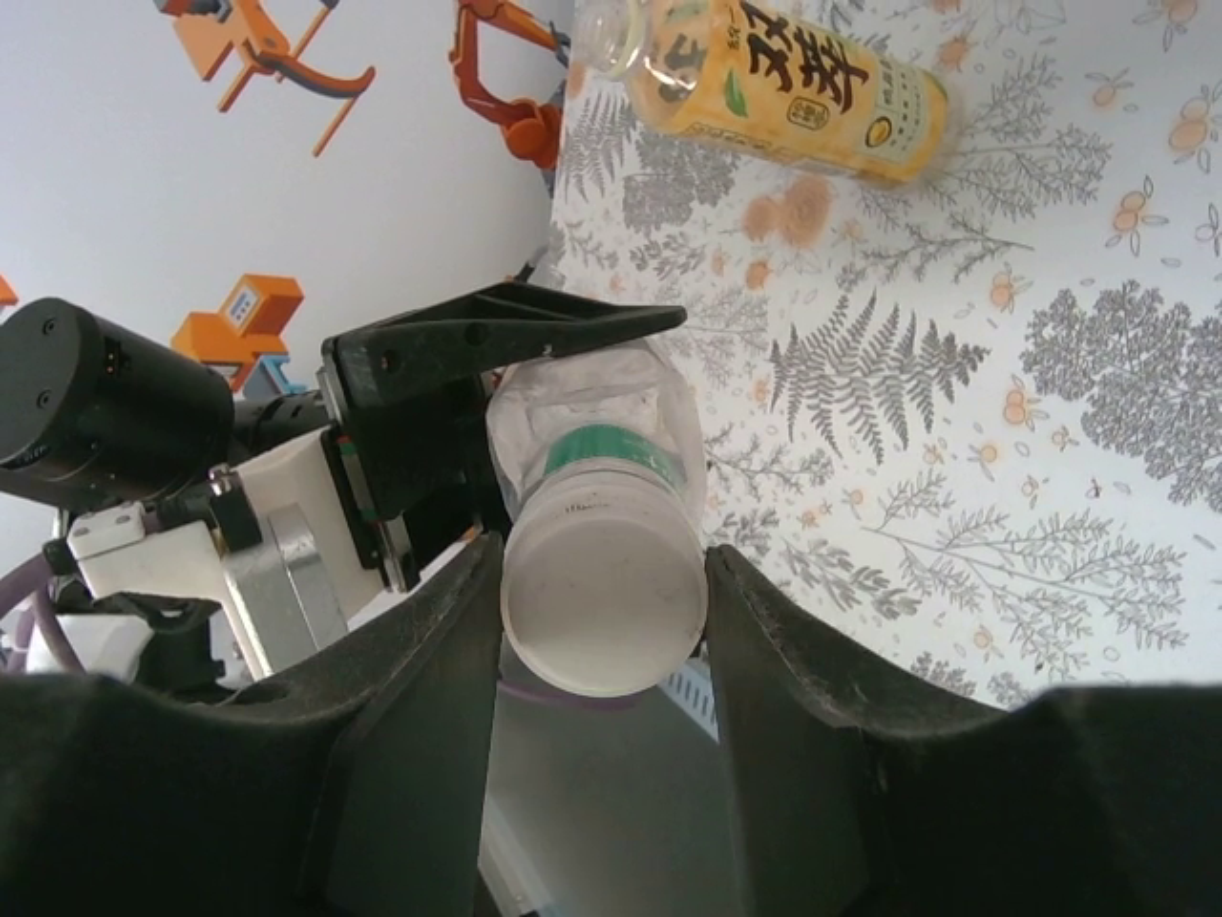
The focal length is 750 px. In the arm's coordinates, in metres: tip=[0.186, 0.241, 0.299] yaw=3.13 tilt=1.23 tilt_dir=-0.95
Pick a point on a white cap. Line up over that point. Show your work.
White cap: pixel (598, 602)
Spot straight below the gripper: (605, 552)
Offset right in the picture ≈ 0.006 m
Offset up in the picture ≈ -0.008 m
Picture right, in the arm's axes = (cos(yaw), sin(yaw)) = (cos(3.13), sin(3.13)) = (-1.000, 0.012)
Picture up, in the arm's axes = (-sin(yaw), cos(yaw)) = (-0.012, -1.000)
Move = offset right · picture right + offset up · picture up = 0.006 · (-1.000, 0.012) + (-0.008) · (-0.012, -1.000) = (-0.006, 0.008) m
New position = tip + move = (0.186, 0.241) + (-0.006, 0.008) = (0.180, 0.249) m
Length of the move = √((-0.006)² + 0.008²) = 0.010 m
Lined up before moving (within 0.02 m)? 0.010 < 0.02, so yes
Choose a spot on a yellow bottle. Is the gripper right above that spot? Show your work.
Yellow bottle: pixel (793, 86)
Spot straight below the gripper: (605, 552)
Offset right in the picture ≈ -0.112 m (measured parallel to the ground, though from here the point appears right of the landing spot)
Offset up in the picture ≈ 0.180 m
Picture right, in the arm's axes = (cos(yaw), sin(yaw)) = (cos(3.13), sin(3.13)) = (-1.000, 0.012)
Picture up, in the arm's axes = (-sin(yaw), cos(yaw)) = (-0.012, -1.000)
Move = offset right · picture right + offset up · picture up = -0.112 · (-1.000, 0.012) + 0.180 · (-0.012, -1.000) = (0.110, -0.181) m
New position = tip + move = (0.186, 0.241) + (0.110, -0.181) = (0.296, 0.060) m
Length of the move = √(0.110² + (-0.181)²) = 0.212 m
Lined up (within 0.02 m)? 0.212 ≥ 0.02, so no
